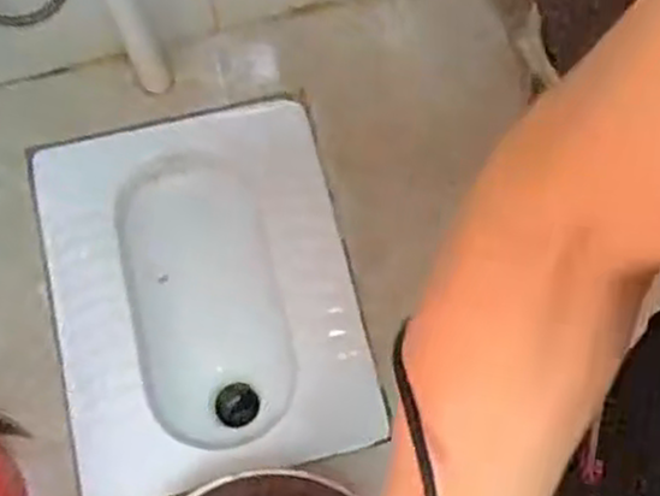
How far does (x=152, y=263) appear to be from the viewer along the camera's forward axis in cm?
144.1

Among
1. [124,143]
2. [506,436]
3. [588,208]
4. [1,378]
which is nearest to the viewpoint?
[588,208]

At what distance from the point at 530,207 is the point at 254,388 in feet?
3.899

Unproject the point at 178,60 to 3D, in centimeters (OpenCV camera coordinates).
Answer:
(-22.4, -27.6, 139.3)

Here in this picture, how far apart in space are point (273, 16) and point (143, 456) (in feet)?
2.167

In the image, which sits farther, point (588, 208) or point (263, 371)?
point (263, 371)

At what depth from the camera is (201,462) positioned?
1312 millimetres

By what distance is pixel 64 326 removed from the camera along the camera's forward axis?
4.390 feet

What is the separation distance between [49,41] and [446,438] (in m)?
1.096

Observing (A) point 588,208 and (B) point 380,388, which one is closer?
(A) point 588,208

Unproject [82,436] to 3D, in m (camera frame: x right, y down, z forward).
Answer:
(-0.336, 0.256, 1.292)

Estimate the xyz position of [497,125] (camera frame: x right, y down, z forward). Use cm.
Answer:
(26.5, -19.4, 147.5)

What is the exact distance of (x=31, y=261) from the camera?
1.346 m

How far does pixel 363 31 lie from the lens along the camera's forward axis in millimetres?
1441

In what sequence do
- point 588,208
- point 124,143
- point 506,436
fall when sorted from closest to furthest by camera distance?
point 588,208 → point 506,436 → point 124,143

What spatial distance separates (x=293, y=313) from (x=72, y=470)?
1.196 ft

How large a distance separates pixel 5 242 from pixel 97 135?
8.10 inches

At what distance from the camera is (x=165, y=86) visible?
1399 millimetres

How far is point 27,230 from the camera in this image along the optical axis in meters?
1.352

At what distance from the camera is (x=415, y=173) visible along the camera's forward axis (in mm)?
1442

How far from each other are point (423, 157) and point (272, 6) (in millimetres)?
322

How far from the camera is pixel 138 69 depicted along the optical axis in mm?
1377
